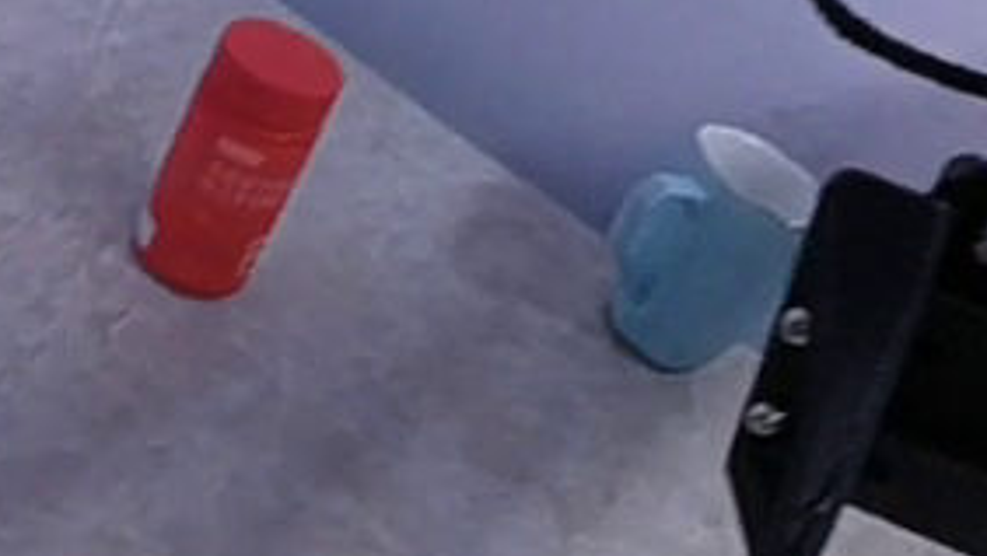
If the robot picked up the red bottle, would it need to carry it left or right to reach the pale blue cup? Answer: Right
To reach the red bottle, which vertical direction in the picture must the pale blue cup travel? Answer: Up
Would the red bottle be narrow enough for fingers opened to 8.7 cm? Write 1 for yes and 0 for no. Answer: 1
